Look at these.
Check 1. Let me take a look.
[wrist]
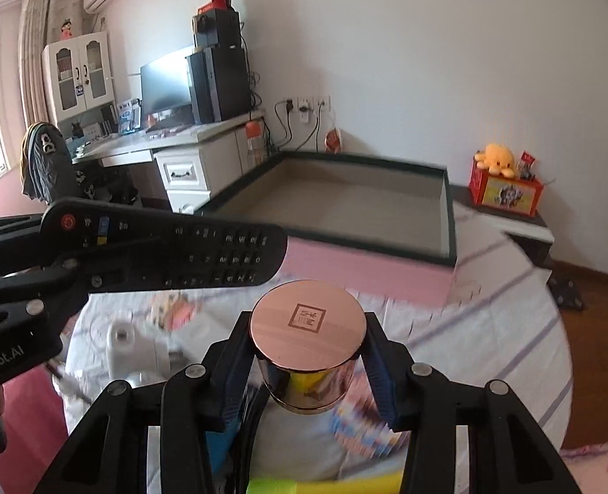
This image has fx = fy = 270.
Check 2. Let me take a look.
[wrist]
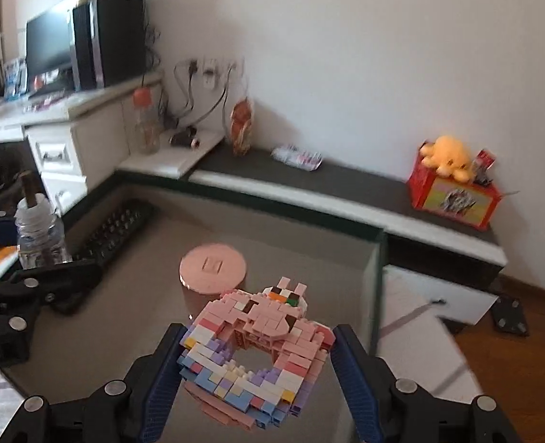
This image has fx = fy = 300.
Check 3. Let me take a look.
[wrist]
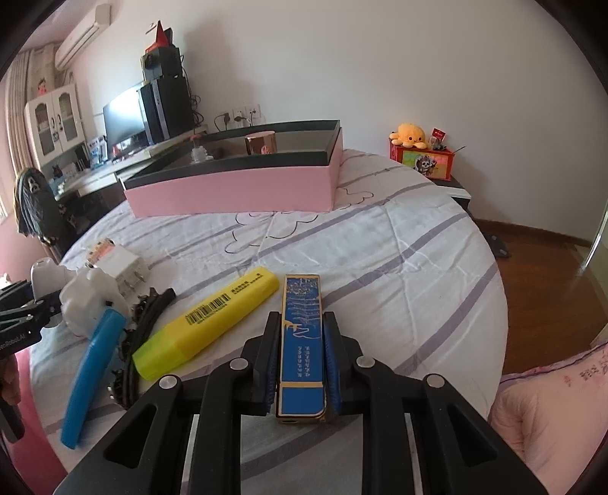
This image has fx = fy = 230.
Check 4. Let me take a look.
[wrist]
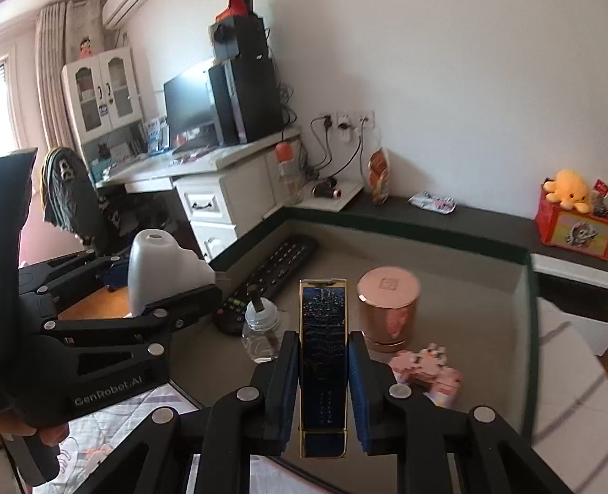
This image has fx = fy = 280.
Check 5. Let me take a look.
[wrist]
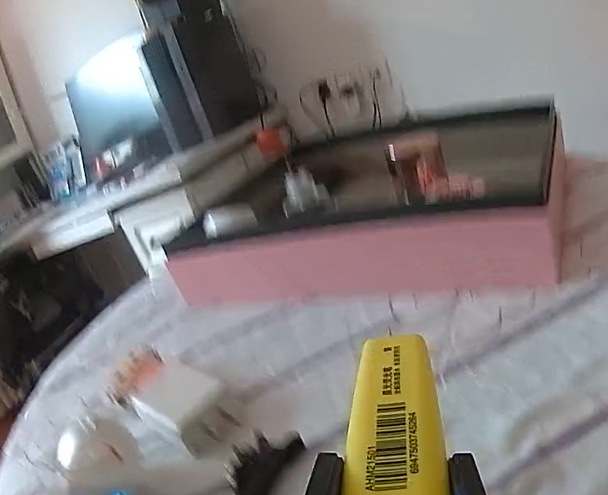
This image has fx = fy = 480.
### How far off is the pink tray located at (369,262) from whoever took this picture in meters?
0.285 m.

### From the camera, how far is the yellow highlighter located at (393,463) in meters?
0.098 m.

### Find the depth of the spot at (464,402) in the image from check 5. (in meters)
0.185 m.

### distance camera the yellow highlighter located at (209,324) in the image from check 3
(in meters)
0.119 m.

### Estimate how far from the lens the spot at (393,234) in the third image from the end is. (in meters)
0.178 m.

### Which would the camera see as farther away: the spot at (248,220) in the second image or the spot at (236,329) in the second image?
The spot at (248,220) in the second image.

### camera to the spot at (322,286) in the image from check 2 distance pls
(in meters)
0.253 m.

